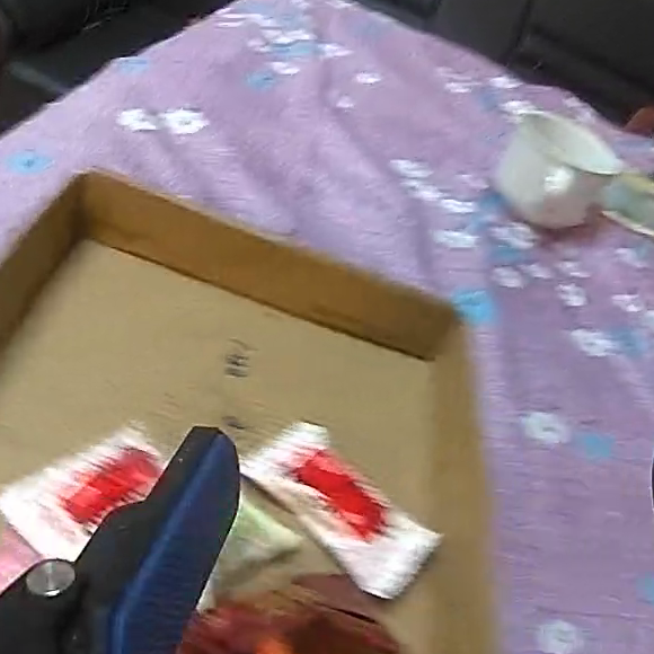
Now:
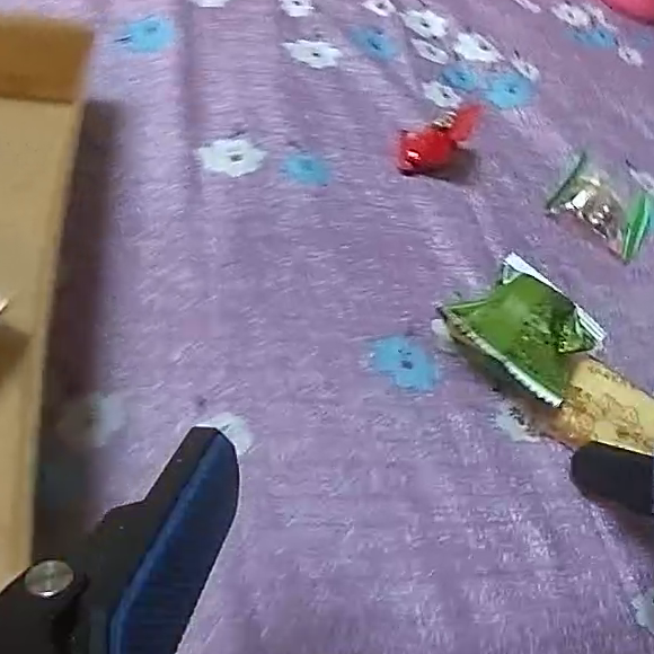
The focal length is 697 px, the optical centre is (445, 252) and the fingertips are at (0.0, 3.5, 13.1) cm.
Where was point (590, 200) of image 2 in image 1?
out of view
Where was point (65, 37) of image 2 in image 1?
[444, 315]
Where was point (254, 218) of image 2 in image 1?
[567, 480]
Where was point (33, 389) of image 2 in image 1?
[461, 602]
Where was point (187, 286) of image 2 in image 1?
[528, 527]
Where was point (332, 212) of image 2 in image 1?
[615, 482]
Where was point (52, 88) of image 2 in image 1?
[419, 347]
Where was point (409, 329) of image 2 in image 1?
out of view
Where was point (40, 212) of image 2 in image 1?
[421, 453]
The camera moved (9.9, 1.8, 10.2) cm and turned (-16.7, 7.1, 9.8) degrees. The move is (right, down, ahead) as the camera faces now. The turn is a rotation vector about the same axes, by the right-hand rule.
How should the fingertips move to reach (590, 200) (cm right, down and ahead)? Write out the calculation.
Match in image 1: out of view, so can't triangulate
Depth ≈ 31.0 cm
Right of the camera ≈ 6.6 cm
Down from the camera ≈ -2.4 cm
From the fingertips = (right, down, depth) − fingertips = (6.6, -2.4, 31.0) − (0.0, 3.5, 13.1) = (6.6, -5.9, 17.9) cm
Between the fingers? no
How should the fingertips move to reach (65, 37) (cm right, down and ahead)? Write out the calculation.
Match in image 1: (444, 315)
Lens distortion: too large to triangulate
Depth ≈ 22.9 cm
Right of the camera ≈ -14.5 cm
Down from the camera ≈ -8.2 cm
From the fingertips = (right, down, depth) − fingertips = (-14.5, -8.2, 22.9) − (0.0, 3.5, 13.1) = (-14.5, -11.7, 9.8) cm
Between the fingers? no
